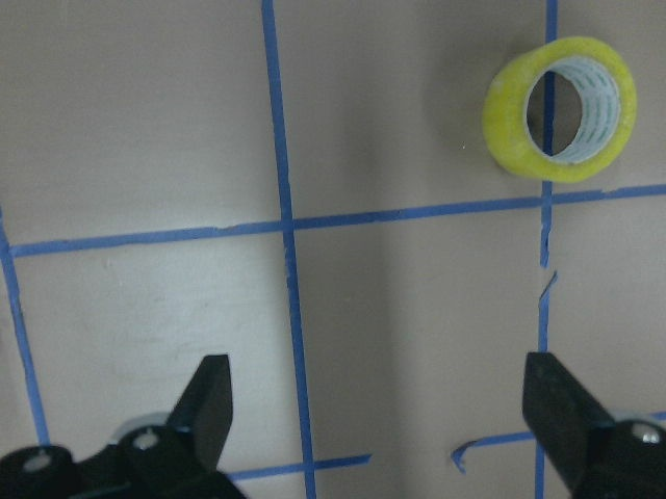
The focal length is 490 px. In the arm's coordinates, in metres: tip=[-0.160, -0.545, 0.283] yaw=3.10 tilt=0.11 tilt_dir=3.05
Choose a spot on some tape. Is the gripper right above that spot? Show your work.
Tape: at (586, 61)
Spot straight below the gripper: (326, 225)
Gap right in the image ≈ 0.209 m
Gap up in the image ≈ 0.131 m
Image right, in the arm's axes = (cos(yaw), sin(yaw)) = (cos(3.10), sin(3.10)) = (-0.999, 0.042)
Image up, in the arm's axes = (-sin(yaw), cos(yaw)) = (-0.042, -0.999)
Move = gap right · image right + gap up · image up = 0.209 · (-0.999, 0.042) + 0.131 · (-0.042, -0.999) = (-0.214, -0.122) m
Goal = tip + move = (-0.160, -0.545) + (-0.214, -0.122) = (-0.374, -0.667) m
Distance to move = √((-0.214)² + (-0.122)²) = 0.246 m
Lined up (within 0.02 m)? 0.246 ≥ 0.02, so no
